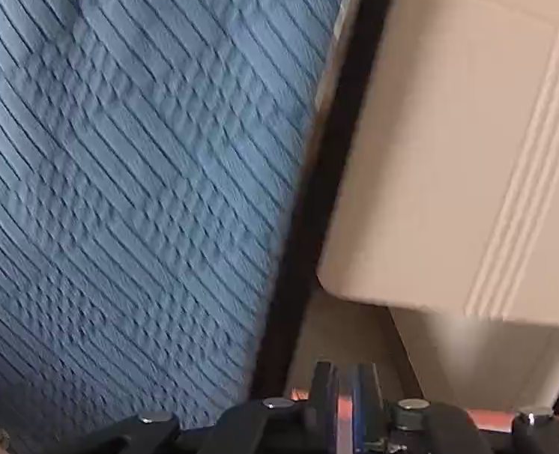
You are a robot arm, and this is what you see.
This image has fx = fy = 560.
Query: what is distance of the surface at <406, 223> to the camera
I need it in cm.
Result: 42 centimetres.
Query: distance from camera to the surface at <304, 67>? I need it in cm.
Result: 34 centimetres.
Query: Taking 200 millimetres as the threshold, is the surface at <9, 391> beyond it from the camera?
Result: Yep.
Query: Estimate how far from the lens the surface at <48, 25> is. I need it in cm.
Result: 33 centimetres.
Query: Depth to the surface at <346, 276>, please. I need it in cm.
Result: 43 centimetres.
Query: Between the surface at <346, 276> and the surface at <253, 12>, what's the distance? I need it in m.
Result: 0.21 metres.
